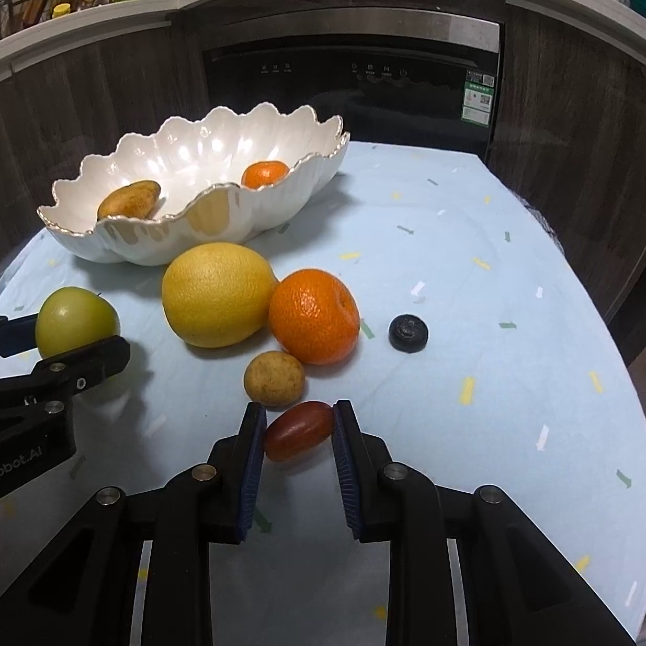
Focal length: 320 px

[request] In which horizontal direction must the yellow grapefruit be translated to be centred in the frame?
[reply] right
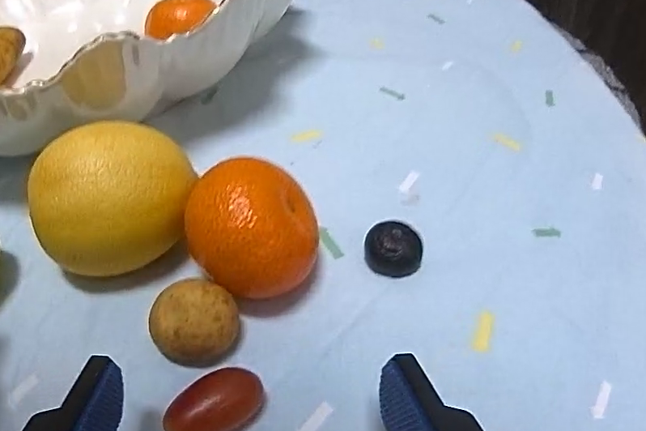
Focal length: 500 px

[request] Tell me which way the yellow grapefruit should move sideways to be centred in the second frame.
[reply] right
